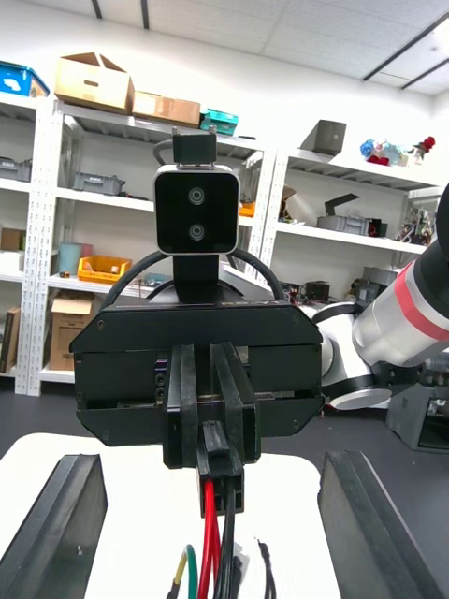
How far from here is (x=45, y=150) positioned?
2305 millimetres

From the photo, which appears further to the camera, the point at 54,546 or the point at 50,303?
the point at 50,303

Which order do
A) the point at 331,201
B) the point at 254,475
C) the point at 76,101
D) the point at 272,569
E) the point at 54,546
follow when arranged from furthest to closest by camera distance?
the point at 331,201, the point at 76,101, the point at 254,475, the point at 272,569, the point at 54,546

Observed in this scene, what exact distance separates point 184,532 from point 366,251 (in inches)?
123.68

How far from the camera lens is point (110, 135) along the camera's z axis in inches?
112.49

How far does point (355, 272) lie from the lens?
335.5 cm

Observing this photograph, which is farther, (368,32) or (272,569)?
(368,32)

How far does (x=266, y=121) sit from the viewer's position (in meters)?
3.13

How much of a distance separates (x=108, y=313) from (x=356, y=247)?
3.43m

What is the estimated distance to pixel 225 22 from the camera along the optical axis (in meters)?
2.70

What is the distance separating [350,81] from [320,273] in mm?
1719

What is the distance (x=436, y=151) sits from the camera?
3185mm

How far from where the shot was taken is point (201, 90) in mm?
3007

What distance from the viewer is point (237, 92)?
10.042 feet

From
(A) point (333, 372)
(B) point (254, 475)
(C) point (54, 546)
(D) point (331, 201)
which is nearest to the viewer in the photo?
(C) point (54, 546)

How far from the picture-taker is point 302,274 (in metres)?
3.29

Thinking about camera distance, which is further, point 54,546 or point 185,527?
point 185,527

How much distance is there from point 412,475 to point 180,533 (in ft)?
7.32

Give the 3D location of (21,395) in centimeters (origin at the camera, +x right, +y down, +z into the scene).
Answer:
(-130.9, 64.0, 239.1)

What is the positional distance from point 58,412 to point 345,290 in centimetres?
254.1

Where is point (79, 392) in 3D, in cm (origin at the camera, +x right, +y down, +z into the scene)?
(-6.8, 4.6, 17.6)

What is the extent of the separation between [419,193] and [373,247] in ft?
2.07

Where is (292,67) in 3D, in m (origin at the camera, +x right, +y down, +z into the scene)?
(0.609, -1.979, 3.121)
